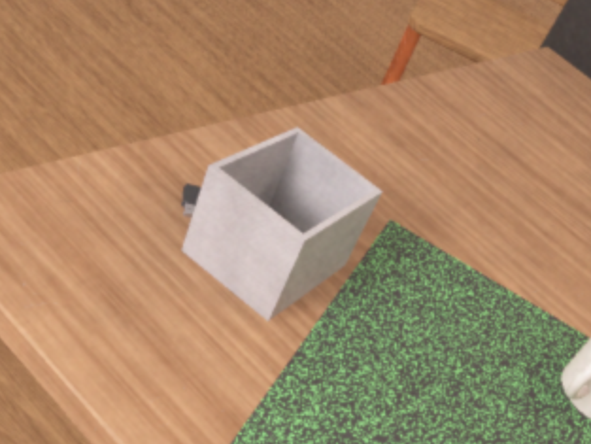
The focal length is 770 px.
> Camera-to-bin near (261, 239) range?
0.583 m
> Give me the depth of the spot at pixel (312, 203).
0.682 m
> please estimate depth for the spot at pixel (414, 388)
0.605 m
